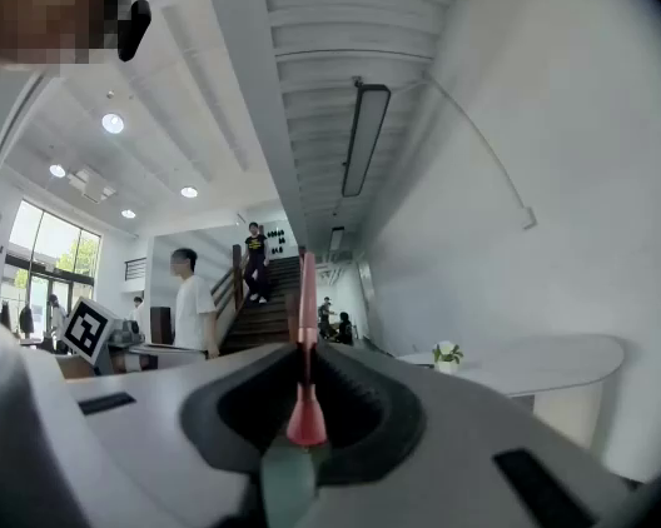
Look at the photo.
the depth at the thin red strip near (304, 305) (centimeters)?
Close to 11.8 cm.
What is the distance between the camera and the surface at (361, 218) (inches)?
Estimated at 140.8 in.
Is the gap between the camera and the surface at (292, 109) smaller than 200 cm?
yes
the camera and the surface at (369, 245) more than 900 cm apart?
no
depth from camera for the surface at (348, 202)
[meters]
Roughly 2.883 m.
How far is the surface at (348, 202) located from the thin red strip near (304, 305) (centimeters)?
About 295.7 cm, straight-line.
